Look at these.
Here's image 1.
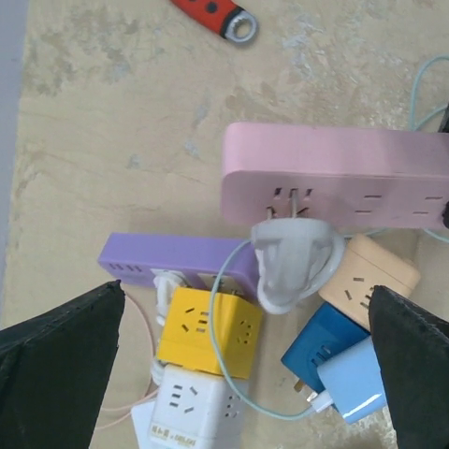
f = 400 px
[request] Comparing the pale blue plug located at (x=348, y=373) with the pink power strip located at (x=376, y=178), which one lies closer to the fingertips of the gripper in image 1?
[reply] pink power strip
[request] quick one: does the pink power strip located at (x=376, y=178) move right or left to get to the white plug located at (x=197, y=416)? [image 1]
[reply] left
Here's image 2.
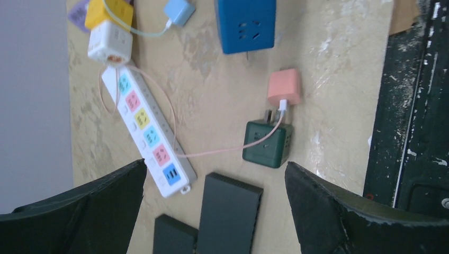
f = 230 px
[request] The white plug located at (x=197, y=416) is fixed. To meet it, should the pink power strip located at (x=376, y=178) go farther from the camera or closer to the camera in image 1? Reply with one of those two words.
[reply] farther
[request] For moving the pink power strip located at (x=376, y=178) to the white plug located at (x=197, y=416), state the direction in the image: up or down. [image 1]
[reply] down
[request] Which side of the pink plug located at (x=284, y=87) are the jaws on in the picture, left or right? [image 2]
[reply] left
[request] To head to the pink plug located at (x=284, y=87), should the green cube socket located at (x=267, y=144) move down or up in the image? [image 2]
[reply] up
